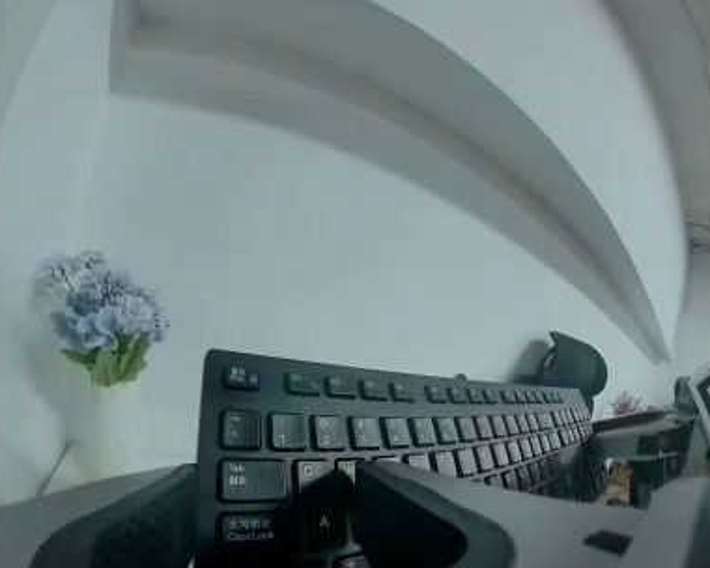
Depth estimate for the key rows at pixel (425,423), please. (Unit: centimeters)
12.0 centimeters
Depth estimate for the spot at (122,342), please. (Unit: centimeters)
21.2 centimeters
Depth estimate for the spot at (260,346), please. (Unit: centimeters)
41.0 centimeters
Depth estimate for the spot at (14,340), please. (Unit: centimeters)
14.7 centimeters
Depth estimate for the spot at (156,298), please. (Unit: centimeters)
25.6 centimeters
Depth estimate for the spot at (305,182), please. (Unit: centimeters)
42.5 centimeters
